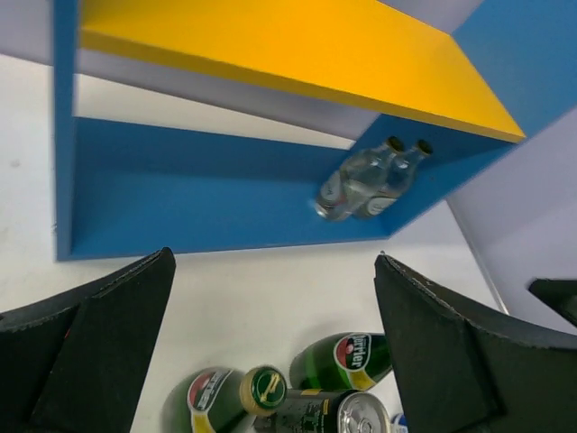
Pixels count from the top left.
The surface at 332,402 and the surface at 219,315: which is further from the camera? surface at 219,315
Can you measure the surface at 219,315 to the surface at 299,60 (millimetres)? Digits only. 293
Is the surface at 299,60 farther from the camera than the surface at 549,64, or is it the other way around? surface at 549,64
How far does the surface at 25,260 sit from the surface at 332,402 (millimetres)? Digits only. 323
